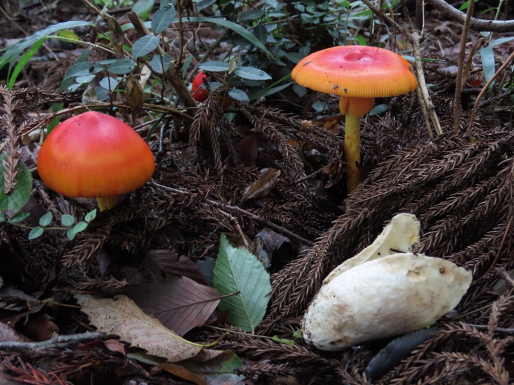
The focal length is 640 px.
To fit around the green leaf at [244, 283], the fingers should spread 3 centimeters.
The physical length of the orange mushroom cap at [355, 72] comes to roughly 9 centimeters.
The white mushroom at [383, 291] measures 5 centimeters across.
